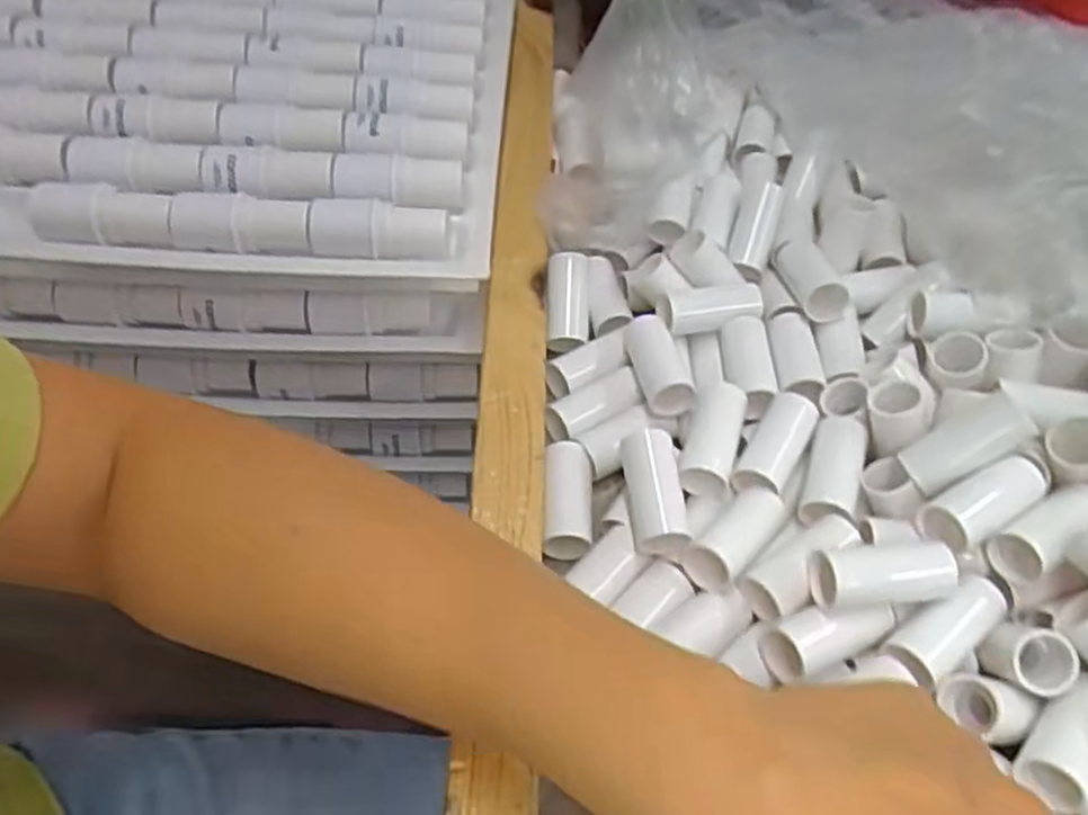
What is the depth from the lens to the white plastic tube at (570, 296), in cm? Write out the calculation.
Edges: (565, 252), (569, 350)
True size parallel to the image plane ≈ 4.8 cm
Apparent size = √((569 − 565)² + (350 − 252)²) = 98 px
Focal length ≈ 820 px
Depth = focal length × true size ÷ apparent size = 820 × 4.8 ÷ 98 = 40.2 cm
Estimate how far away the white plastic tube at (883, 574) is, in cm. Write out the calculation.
Edges: (808, 579), (958, 569)
True size parallel to the image plane ≈ 5.3 cm
Apparent size = √((958 − 808)² + (579 − 569)²) = 150 px
Depth = focal length × true size ÷ apparent size = 820 × 5.3 ÷ 150 = 29.0 cm
